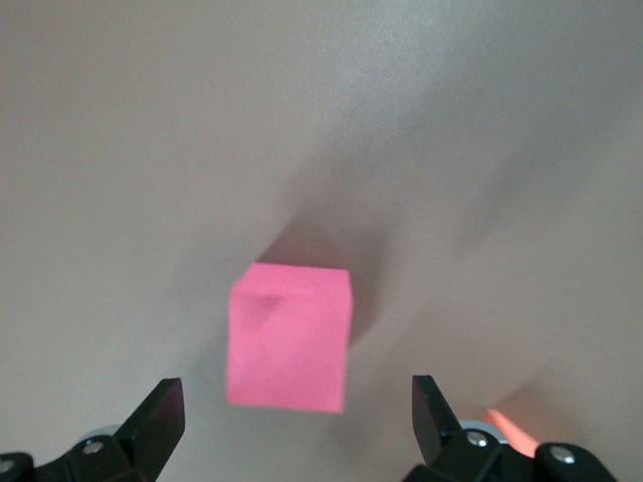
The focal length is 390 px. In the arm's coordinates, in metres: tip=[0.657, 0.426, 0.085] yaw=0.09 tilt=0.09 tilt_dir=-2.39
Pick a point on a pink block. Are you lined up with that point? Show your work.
Pink block: pixel (291, 311)
Going straight down, the gripper lands at: (304, 357)
Offset right in the image ≈ -0.006 m
Offset up in the image ≈ 0.023 m
Image right, in the arm's axes = (cos(yaw), sin(yaw)) = (cos(0.09), sin(0.09)) = (0.996, 0.090)
Image up, in the arm's axes = (-sin(yaw), cos(yaw)) = (-0.090, 0.996)
Move = offset right × image right + offset up × image up = -0.006 × (0.996, 0.090) + 0.023 × (-0.090, 0.996) = (-0.008, 0.022) m
New position = tip + move = (0.657, 0.426) + (-0.008, 0.022) = (0.649, 0.448) m
Length of the move = √((-0.008)² + 0.022²) = 0.023 m
Lined up (within 0.02 m)? 0.023 ≥ 0.02, so no
